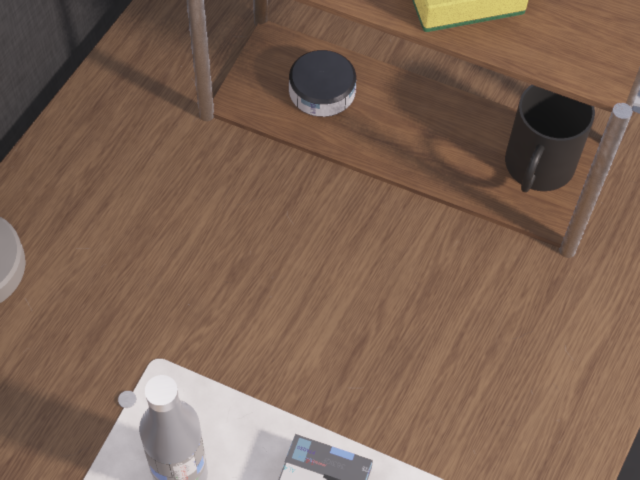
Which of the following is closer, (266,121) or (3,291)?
(3,291)

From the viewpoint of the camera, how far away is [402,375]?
1.424m

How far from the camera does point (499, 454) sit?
1379 millimetres

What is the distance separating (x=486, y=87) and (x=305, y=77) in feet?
0.787

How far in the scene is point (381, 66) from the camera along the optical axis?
1629 mm

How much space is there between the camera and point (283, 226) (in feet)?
4.978

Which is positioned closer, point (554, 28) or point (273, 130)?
point (554, 28)

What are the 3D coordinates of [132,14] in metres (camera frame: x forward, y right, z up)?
(1.674, -0.250, 0.301)

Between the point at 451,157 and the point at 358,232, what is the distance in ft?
0.514

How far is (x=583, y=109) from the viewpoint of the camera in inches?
58.84

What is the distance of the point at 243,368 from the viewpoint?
142.4 centimetres

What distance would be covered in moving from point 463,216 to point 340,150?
6.85 inches

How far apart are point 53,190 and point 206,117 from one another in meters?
0.211

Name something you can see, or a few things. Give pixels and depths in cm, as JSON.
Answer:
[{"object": "bottle", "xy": [171, 434], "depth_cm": 120.6}, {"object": "coin", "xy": [127, 399], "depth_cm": 139.9}]

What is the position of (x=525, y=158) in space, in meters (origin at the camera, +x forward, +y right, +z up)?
(1.497, 0.245, 0.097)

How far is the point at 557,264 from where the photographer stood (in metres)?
1.499

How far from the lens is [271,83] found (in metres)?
1.612
